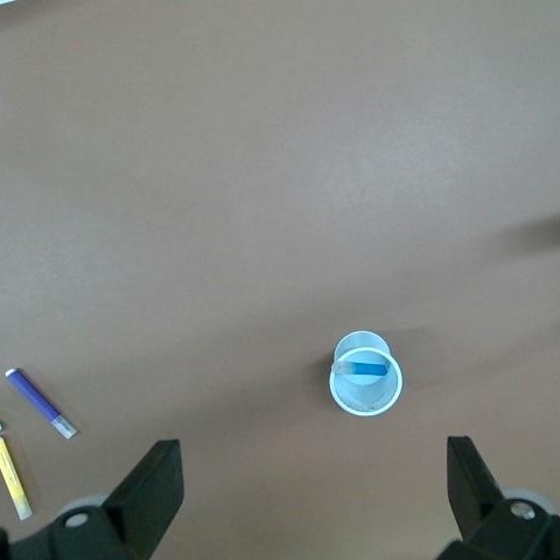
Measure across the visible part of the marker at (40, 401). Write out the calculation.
Physical size ≈ 13.2 cm
Edges: (10, 370), (73, 436)
Size in pixels = √((73 - 10)² + (436 - 370)²) = 91 px
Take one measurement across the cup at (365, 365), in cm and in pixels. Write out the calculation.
Physical size ≈ 11.9 cm
Edges: (365, 331), (365, 415)
Size in pixels = 415 - 331 = 84 px
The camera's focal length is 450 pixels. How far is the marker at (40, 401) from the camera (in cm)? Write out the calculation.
Distance = focal length · physical size / size in pixels = 450 · 13.2 / 91 = 65.3 cm
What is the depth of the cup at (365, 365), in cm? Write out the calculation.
Distance = focal length · physical size / size in pixels = 450 · 11.9 / 84 = 63.8 cm
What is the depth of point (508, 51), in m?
0.613
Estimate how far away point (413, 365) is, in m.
0.664
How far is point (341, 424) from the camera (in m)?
0.675
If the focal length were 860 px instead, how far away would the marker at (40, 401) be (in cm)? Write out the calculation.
Distance = focal length · physical size / size in pixels = 860 · 13.2 / 91 = 124.7 cm
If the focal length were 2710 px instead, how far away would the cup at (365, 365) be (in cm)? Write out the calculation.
Distance = focal length · physical size / size in pixels = 2710 · 11.9 / 84 = 383.9 cm
